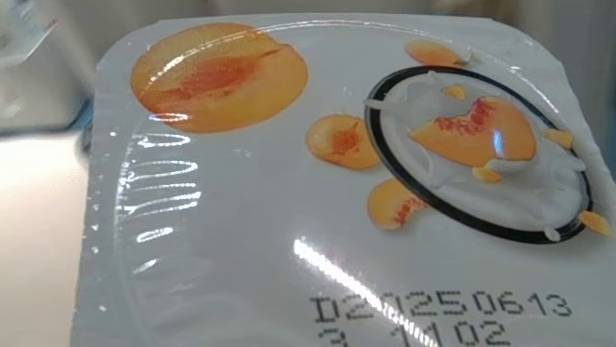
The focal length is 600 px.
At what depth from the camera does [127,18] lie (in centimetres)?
61.5

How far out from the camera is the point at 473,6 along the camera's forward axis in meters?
0.67

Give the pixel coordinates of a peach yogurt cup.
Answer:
(369, 273)

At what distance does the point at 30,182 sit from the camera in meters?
0.69

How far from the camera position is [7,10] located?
2.219ft

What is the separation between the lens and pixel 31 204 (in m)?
0.66
